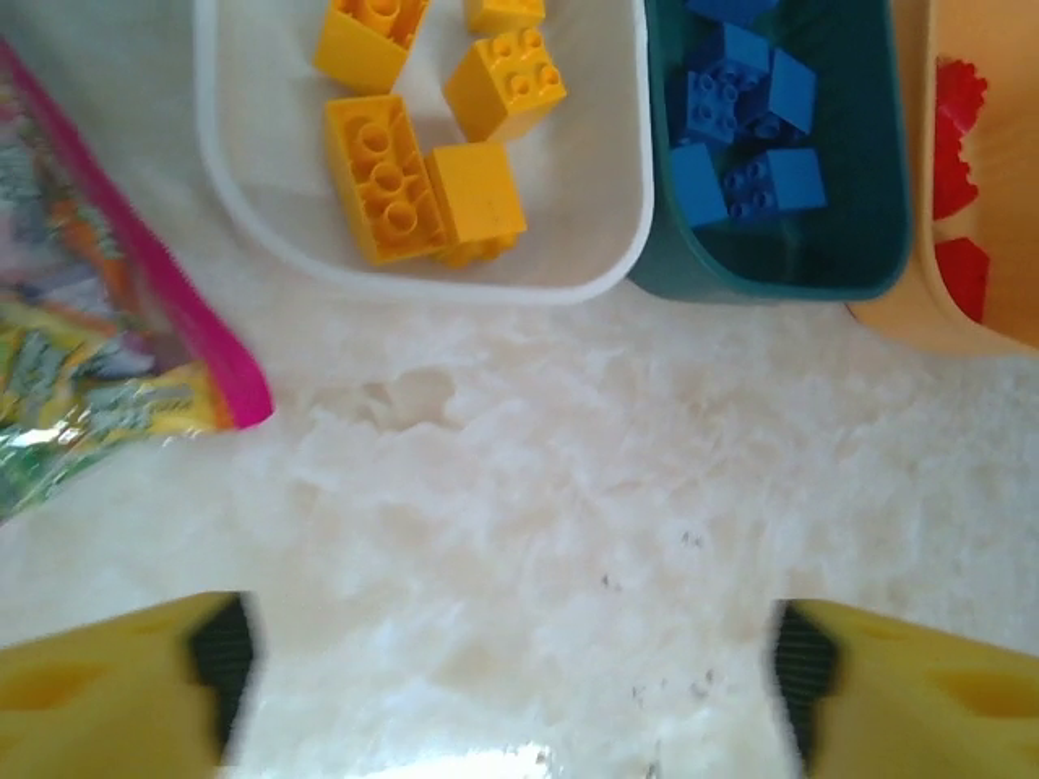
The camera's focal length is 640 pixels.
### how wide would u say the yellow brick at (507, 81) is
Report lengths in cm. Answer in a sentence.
From the image, the width of the yellow brick at (507, 81) is estimated at 4.8cm.

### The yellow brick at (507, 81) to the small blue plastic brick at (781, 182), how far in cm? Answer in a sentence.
The Euclidean distance from the yellow brick at (507, 81) to the small blue plastic brick at (781, 182) measures 16.3cm.

